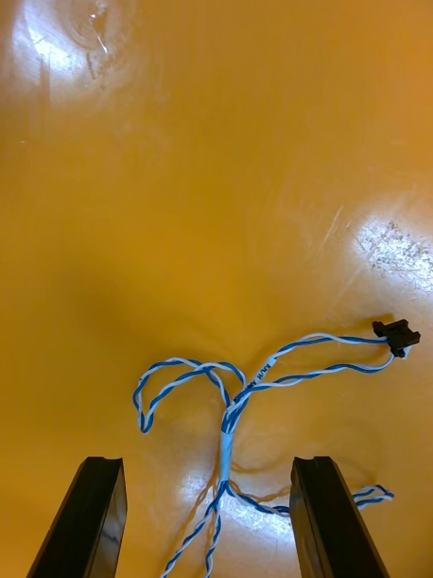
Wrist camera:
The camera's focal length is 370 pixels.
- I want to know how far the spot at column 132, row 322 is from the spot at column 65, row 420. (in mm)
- That's roughly 46 millimeters.
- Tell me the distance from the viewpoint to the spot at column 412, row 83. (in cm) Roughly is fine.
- Close to 11 centimeters.
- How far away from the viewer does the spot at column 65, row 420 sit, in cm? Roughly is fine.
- Looks like 13 centimeters.
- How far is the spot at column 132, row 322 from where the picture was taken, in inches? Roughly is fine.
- It's about 5 inches away.
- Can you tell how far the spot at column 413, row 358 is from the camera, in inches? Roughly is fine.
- I'd say 5 inches.
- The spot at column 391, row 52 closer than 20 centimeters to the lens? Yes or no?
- Yes.
